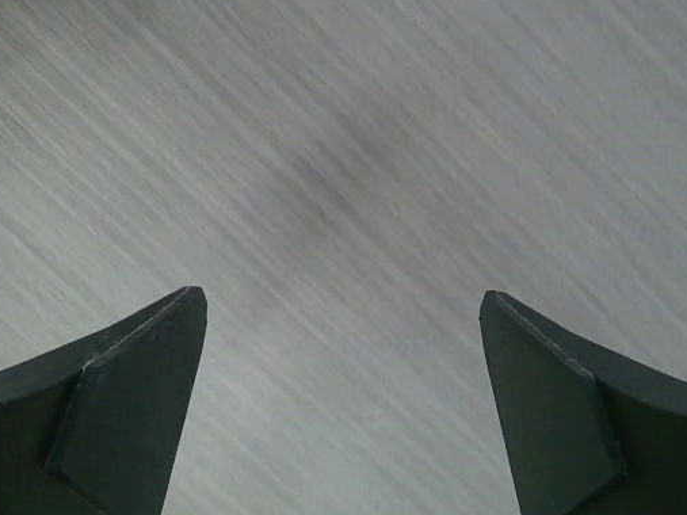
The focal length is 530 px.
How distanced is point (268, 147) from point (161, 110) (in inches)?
2.87

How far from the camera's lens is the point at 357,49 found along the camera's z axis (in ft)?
1.153

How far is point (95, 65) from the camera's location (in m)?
0.337

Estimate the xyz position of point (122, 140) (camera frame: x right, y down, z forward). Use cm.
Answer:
(-14.3, -7.6, 34.0)

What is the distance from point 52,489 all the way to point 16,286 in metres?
0.310

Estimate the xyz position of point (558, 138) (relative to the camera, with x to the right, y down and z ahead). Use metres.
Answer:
(0.151, -0.083, 0.365)

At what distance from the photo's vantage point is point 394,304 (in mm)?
358

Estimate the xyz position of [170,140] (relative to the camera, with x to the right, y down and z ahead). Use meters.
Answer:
(-0.113, -0.076, 0.343)

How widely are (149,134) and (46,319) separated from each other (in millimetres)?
134

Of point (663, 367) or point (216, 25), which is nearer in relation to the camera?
point (216, 25)

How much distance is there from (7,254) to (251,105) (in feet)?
0.596

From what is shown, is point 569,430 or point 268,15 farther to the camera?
point 268,15

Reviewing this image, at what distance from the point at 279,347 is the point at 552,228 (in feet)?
0.669

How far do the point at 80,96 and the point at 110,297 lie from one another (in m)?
0.130

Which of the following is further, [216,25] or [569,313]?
[569,313]

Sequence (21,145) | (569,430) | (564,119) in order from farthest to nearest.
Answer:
1. (564,119)
2. (21,145)
3. (569,430)

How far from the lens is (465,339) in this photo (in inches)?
14.31

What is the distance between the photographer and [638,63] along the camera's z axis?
0.369m

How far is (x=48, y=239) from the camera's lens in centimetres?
33.8

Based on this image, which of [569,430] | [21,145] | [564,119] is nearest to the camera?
[569,430]

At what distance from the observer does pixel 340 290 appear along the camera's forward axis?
355 mm

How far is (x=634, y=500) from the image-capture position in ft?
0.237

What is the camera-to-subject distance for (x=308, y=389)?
13.98 inches
